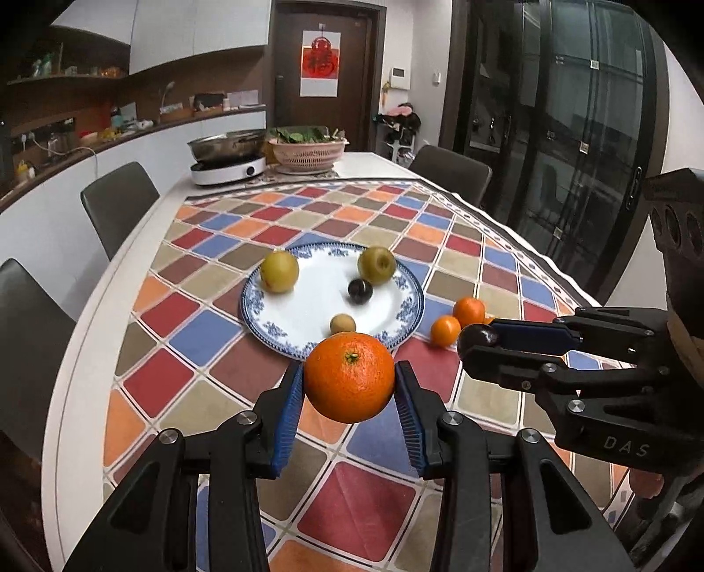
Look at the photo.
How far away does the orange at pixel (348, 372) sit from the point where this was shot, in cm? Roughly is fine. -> 10 cm
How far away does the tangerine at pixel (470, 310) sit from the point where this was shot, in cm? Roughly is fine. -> 28 cm
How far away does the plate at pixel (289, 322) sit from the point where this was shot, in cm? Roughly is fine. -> 29 cm
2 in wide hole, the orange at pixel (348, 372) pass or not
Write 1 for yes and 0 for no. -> 1
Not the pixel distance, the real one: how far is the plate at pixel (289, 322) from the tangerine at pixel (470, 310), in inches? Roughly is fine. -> 8 in
